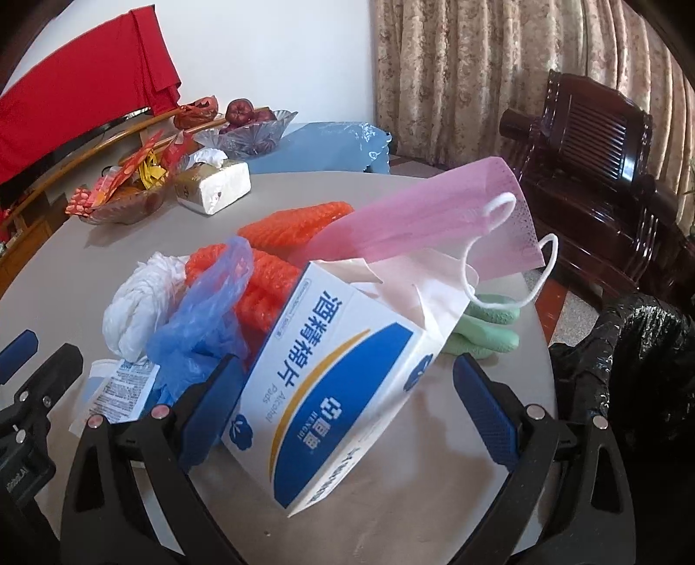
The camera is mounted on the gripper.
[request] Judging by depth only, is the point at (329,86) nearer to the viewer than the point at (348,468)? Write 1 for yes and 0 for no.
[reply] 0
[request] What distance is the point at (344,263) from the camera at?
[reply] 10.4 centimetres.
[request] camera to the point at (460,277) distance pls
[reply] 10.2 centimetres.
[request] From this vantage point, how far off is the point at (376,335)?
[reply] 8.8 centimetres.
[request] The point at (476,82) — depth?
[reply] 126.0 centimetres.
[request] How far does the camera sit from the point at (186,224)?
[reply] 32.6 centimetres.
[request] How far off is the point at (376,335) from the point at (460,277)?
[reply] 4.3 centimetres.
